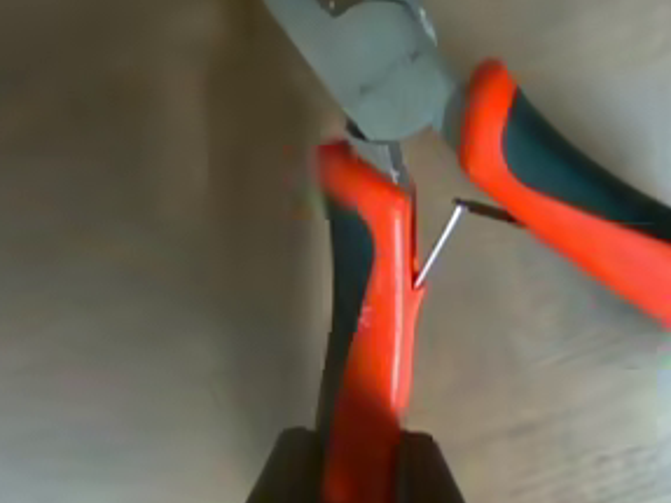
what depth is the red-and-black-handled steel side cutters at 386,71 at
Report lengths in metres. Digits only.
0.095

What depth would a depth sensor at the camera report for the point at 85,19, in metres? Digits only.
0.105

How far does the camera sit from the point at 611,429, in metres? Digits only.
0.121

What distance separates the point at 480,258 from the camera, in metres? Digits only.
0.113

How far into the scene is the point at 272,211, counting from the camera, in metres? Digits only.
0.112

